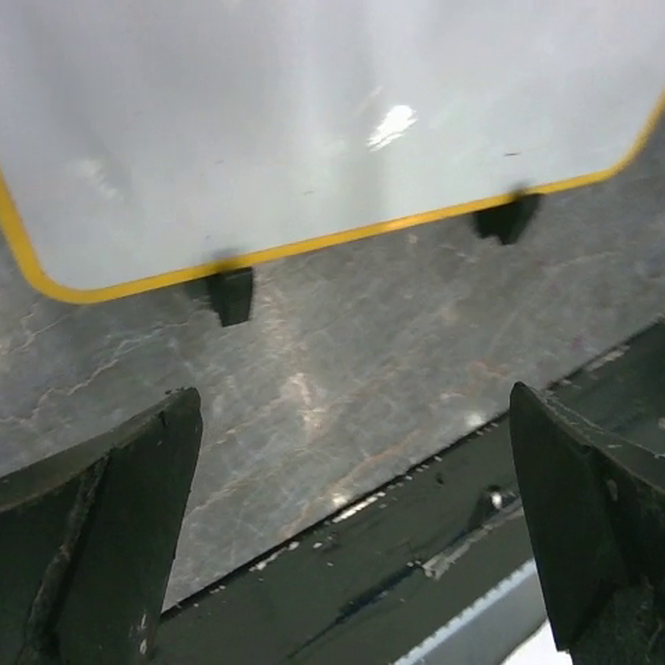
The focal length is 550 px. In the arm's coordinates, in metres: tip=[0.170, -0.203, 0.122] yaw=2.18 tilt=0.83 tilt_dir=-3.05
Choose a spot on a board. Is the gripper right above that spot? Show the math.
Board: at (154, 144)
Going straight down, the gripper lands at: (238, 339)
Gap right in the image ≈ -0.040 m
Gap up in the image ≈ 0.074 m
Image right, in the arm's axes = (cos(yaw), sin(yaw)) = (cos(2.18), sin(2.18)) = (-0.572, 0.820)
Image up, in the arm's axes = (-sin(yaw), cos(yaw)) = (-0.820, -0.572)
Move = gap right · image right + gap up · image up = -0.040 · (-0.572, 0.820) + 0.074 · (-0.820, -0.572) = (-0.038, -0.075) m
Target = tip + move = (0.170, -0.203) + (-0.038, -0.075) = (0.132, -0.278) m
Length of the move = √((-0.038)² + (-0.075)²) = 0.084 m
Lined up (within 0.02 m)? 0.084 ≥ 0.02, so no
